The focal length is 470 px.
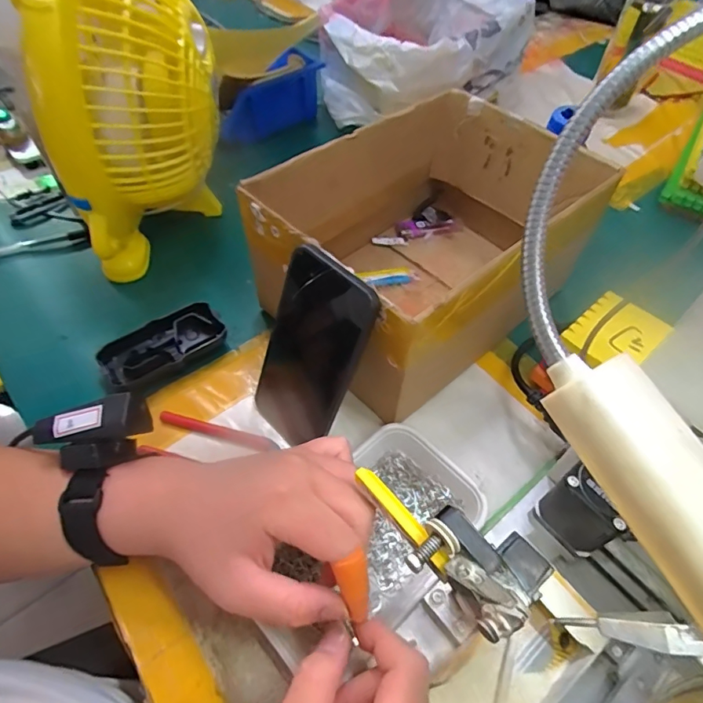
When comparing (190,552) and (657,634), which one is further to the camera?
(190,552)

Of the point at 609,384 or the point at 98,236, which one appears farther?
the point at 98,236

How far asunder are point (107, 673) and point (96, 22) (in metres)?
0.494

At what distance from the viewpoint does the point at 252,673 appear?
303 millimetres

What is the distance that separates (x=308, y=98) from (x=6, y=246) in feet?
1.499

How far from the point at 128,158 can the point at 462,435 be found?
1.244 feet

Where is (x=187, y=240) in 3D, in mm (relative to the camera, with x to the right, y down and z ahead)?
(-195, -132, 564)

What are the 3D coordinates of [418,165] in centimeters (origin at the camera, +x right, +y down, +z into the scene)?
(7.1, -19.7, 50.2)

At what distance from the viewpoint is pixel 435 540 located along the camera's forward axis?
233 millimetres

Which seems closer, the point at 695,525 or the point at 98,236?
the point at 695,525

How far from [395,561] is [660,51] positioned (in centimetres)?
32.3

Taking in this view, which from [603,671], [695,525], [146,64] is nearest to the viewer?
[695,525]

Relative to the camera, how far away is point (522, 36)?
0.678m

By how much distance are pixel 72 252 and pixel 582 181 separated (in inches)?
21.28

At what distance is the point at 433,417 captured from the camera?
16.38 inches

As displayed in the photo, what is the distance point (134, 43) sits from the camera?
1.206ft

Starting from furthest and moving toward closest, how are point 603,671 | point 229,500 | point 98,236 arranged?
point 98,236, point 603,671, point 229,500

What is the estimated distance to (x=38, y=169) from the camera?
0.639m

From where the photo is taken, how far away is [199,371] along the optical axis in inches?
17.46

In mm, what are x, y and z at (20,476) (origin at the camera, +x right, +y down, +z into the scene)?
(-217, 82, 310)

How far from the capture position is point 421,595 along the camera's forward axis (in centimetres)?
31.1

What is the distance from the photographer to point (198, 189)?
0.541 meters

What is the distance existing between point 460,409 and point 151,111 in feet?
1.212
